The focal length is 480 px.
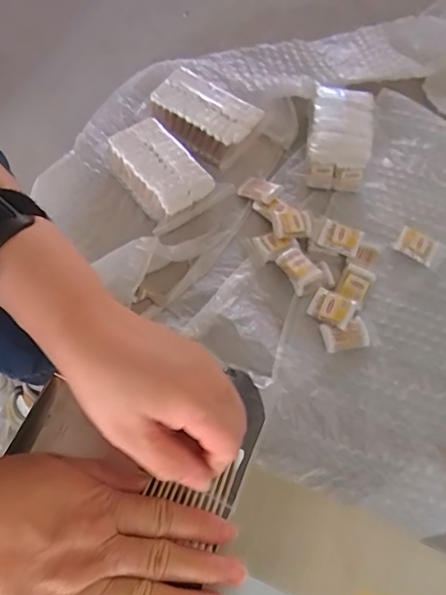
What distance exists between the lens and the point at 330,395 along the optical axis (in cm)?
79.9

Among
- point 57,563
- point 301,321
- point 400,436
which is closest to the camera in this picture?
point 57,563

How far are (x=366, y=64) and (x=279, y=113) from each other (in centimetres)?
23.0

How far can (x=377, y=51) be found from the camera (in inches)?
44.15

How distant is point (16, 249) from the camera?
9.96 inches

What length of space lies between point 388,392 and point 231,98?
630 mm

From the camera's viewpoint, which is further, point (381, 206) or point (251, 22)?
point (251, 22)

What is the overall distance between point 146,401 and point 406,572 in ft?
0.612

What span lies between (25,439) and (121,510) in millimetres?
83

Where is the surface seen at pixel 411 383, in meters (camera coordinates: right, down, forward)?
(0.312, 0.145, 0.821)

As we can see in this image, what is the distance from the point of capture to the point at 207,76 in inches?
42.07

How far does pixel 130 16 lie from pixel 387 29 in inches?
27.10

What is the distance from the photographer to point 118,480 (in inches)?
10.95

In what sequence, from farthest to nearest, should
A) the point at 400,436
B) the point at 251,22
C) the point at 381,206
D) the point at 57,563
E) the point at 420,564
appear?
the point at 251,22 → the point at 381,206 → the point at 400,436 → the point at 420,564 → the point at 57,563

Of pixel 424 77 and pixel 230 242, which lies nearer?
pixel 230 242

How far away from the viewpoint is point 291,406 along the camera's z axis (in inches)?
30.68

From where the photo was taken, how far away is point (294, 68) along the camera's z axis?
3.687ft

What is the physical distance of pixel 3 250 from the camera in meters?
0.252

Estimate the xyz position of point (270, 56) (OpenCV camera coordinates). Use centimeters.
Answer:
(10.6, -55.1, 114.4)

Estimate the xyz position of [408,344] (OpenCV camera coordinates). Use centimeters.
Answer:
(32.0, 8.3, 85.5)

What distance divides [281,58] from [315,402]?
806 millimetres

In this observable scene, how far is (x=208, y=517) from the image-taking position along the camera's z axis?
0.280m

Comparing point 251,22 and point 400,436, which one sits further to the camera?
point 251,22
